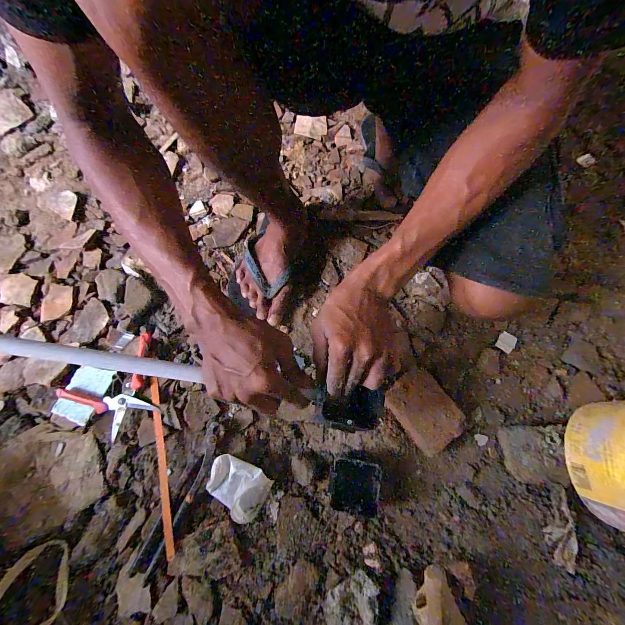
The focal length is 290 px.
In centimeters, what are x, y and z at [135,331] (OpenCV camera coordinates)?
(-31.2, 3.4, 51.0)

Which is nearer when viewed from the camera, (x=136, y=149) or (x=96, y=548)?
(x=136, y=149)

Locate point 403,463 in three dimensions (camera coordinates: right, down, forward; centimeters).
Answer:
(14.2, 23.5, 45.0)

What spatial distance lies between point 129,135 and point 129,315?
1.067 ft

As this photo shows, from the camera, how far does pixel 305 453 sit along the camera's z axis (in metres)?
0.46

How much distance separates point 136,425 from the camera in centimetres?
47.7

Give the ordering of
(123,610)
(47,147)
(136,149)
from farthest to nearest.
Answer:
(47,147), (123,610), (136,149)

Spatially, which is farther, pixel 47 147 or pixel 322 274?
pixel 47 147

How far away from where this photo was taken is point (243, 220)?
59.4cm

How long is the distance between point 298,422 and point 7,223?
754mm

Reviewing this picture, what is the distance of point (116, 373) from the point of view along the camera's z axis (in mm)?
491

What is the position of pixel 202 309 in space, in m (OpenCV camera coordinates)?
(-0.112, -0.003, 0.294)

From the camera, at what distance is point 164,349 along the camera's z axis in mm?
509

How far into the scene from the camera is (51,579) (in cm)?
39.9

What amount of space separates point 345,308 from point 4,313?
2.175ft

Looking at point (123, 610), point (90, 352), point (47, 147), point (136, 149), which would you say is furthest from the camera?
point (47, 147)

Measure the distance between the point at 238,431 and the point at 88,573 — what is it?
272mm

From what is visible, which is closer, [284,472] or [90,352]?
[284,472]

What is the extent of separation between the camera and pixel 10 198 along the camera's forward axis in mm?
646

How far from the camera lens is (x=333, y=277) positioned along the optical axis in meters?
0.56

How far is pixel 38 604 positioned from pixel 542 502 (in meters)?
0.69

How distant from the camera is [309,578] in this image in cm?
40.1

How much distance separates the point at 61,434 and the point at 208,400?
244 millimetres
